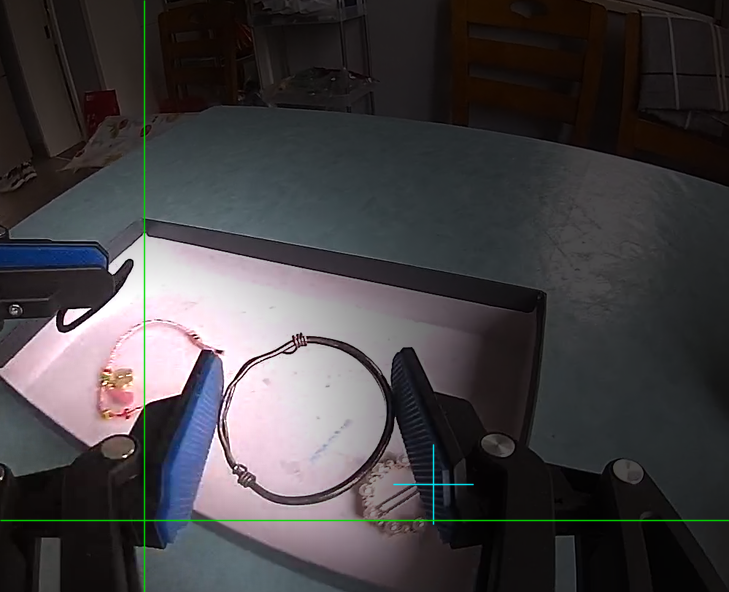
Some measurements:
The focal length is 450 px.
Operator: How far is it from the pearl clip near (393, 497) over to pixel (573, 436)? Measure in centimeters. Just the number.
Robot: 10
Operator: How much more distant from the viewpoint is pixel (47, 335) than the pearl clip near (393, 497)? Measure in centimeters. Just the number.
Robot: 6
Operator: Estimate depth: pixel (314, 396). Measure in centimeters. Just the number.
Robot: 24
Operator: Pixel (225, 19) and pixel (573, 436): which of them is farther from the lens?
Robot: pixel (225, 19)
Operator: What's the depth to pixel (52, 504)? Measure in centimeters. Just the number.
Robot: 6
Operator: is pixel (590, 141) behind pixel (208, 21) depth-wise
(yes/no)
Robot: No
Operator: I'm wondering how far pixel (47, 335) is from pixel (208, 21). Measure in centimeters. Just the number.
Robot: 154
